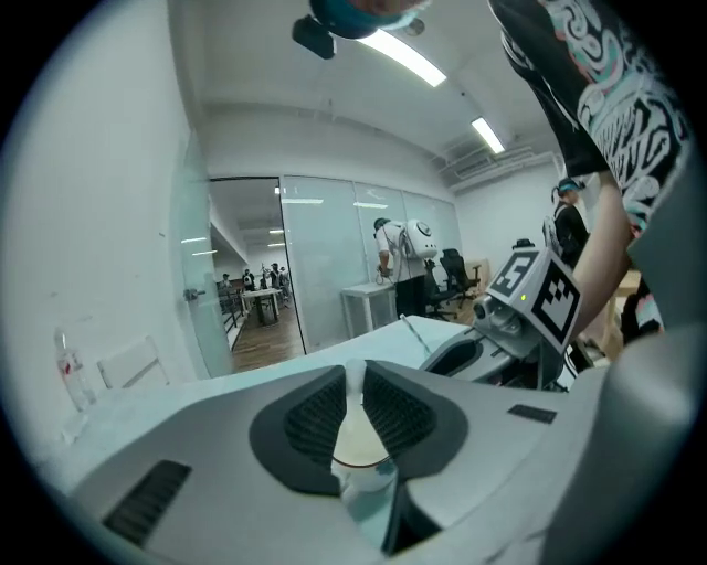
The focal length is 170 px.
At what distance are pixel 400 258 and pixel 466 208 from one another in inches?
140.40

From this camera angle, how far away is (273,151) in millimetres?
1687

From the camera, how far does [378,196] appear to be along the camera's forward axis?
2.532 meters

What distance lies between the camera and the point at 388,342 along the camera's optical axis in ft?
1.639

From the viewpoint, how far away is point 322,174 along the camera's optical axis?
6.655 feet

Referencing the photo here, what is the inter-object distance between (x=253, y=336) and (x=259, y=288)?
3.415 feet

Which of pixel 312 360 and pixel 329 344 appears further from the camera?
pixel 329 344

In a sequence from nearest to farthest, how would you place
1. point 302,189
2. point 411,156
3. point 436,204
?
point 302,189 → point 411,156 → point 436,204

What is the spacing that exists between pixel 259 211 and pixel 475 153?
4.784 metres

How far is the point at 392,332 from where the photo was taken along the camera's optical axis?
1.859 feet

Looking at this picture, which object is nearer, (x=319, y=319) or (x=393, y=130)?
(x=319, y=319)

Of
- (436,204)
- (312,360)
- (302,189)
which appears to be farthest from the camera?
(436,204)

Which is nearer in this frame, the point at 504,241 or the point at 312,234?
the point at 312,234

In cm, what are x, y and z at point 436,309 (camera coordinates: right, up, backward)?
(137.5, -47.7, -249.8)

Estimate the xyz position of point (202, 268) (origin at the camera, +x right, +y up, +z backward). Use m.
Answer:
(-1.252, 0.096, -1.125)

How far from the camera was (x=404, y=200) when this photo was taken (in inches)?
111.35

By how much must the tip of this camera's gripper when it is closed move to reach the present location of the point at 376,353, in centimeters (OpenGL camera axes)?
(6.0, -15.2, -32.9)

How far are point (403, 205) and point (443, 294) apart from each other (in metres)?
1.698

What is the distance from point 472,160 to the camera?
3.032 metres

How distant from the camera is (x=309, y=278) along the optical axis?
196.5cm

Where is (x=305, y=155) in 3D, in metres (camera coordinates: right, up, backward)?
(-0.624, 1.695, -1.898)

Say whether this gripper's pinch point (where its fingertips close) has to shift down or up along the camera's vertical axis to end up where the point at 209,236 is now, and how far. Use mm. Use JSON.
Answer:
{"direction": "up", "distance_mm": 500}

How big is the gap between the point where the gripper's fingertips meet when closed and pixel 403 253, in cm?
167.3

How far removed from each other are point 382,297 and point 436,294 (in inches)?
32.65

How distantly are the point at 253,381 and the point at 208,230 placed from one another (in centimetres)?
174.9

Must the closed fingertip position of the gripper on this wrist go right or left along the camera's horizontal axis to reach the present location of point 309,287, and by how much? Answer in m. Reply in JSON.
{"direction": "left", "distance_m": 0.510}

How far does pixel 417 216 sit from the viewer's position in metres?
2.979
